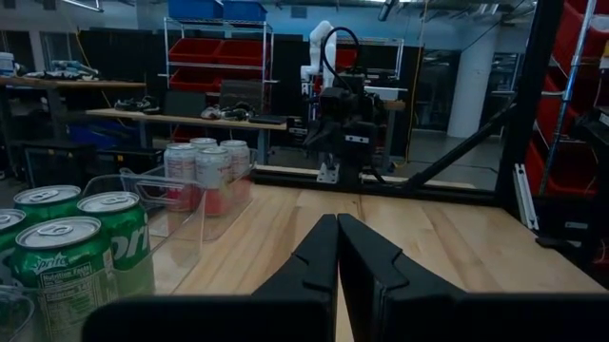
[request] The silver-white can at (212, 157) width?
[1] 0.030 metres
[2] 0.059 metres
[reply] 2
[request] Say the depth of the red-and-white can at (181, 152).
[1] 0.560 metres
[2] 0.845 metres
[reply] 1
[request] Report the point-to-point distance between the red-and-white can at (181, 152) and the silver-white can at (212, 157).
[1] 0.060 metres
[2] 0.103 metres
[3] 0.177 metres
[4] 0.035 metres
[reply] 1
